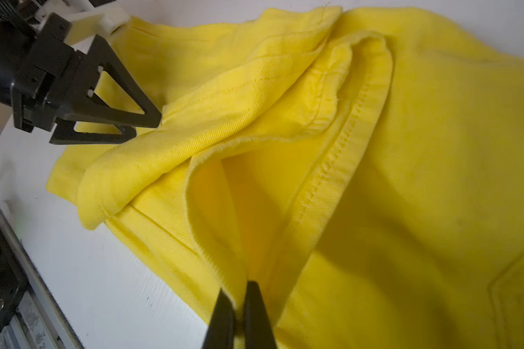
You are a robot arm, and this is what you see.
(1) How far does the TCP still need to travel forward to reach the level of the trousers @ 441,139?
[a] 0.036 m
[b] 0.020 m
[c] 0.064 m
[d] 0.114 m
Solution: [c]
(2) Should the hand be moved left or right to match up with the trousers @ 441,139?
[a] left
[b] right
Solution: [b]
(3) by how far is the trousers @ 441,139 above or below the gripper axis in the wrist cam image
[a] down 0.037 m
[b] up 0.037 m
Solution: [b]
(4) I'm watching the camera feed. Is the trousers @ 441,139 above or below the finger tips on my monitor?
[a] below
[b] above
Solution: [b]
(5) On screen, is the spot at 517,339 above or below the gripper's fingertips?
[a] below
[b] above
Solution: [a]
